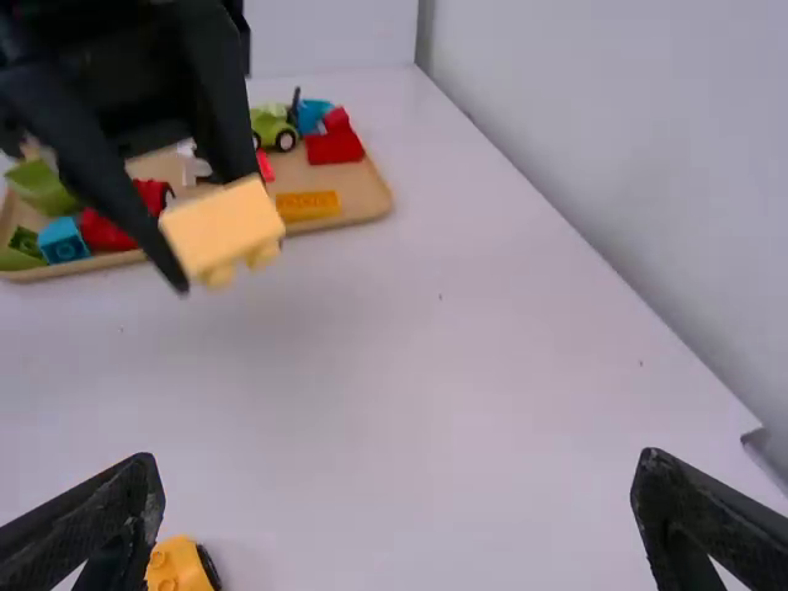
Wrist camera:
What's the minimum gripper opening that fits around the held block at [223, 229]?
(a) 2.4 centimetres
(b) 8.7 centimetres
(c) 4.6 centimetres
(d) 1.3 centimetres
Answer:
a
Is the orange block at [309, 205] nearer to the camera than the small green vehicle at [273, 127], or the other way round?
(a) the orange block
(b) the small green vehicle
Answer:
a
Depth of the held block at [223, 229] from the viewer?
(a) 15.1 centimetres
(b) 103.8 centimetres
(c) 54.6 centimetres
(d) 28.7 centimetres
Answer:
a
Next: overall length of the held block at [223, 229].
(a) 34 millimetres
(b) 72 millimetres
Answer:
a
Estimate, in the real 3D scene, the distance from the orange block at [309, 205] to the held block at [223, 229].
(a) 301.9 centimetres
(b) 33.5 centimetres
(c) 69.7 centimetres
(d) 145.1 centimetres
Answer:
b
